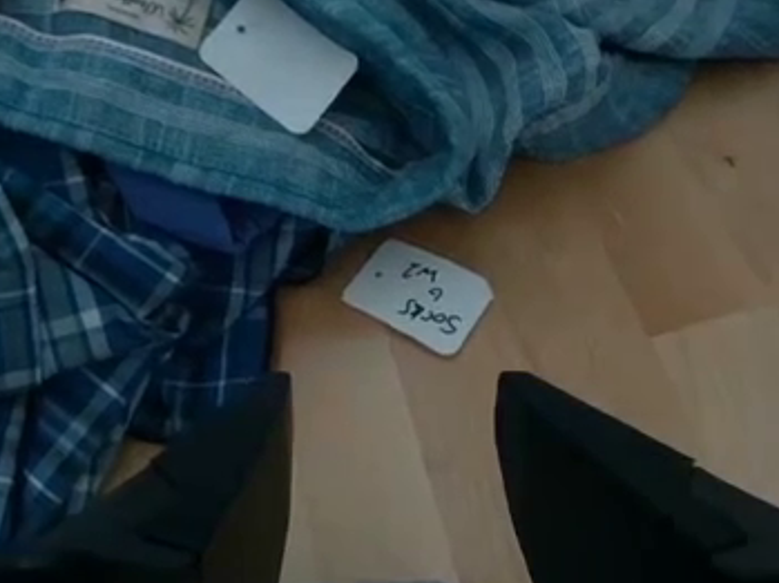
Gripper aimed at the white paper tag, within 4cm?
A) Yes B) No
B) No
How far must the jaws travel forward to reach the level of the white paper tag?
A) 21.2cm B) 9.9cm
A) 21.2cm
